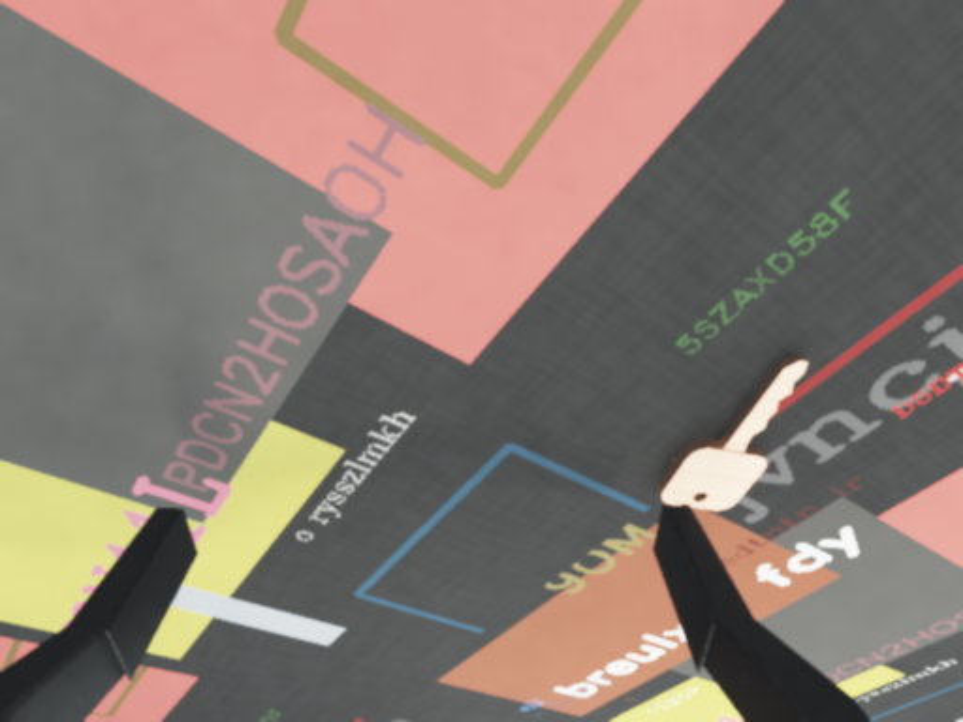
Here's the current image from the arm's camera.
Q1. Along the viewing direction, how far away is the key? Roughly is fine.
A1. Roughly 142 millimetres

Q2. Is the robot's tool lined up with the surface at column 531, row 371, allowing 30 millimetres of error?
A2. No

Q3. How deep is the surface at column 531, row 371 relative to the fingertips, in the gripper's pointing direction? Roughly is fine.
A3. Roughly 11 millimetres

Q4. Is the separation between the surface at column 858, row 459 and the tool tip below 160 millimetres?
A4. Yes

